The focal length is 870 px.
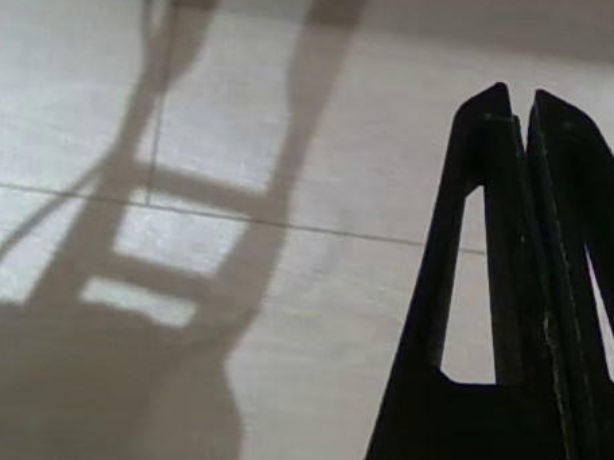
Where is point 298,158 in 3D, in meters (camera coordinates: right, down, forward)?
(-0.004, -0.044, 0.535)

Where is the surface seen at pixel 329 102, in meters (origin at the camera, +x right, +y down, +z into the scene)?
(0.014, -0.078, 0.530)

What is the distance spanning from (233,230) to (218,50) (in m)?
0.111

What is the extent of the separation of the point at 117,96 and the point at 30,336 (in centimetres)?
15.7

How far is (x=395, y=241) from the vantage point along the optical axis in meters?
0.528

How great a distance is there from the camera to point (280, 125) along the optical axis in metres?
0.536

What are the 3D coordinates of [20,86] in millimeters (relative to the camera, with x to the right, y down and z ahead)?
(-174, -90, 565)

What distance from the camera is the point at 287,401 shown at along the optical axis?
546 mm

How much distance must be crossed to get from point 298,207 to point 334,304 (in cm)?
6.3

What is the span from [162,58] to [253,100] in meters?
0.063

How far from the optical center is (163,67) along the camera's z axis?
0.548 m

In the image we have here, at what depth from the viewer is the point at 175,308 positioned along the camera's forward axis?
55.6 cm

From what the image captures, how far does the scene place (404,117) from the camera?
1.710 ft

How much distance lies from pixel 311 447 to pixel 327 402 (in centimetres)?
2.9

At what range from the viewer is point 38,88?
0.563 metres

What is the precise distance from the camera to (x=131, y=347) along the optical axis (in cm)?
56.2

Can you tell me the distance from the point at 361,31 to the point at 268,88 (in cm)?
6.6

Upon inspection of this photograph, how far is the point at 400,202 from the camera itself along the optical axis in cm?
52.5
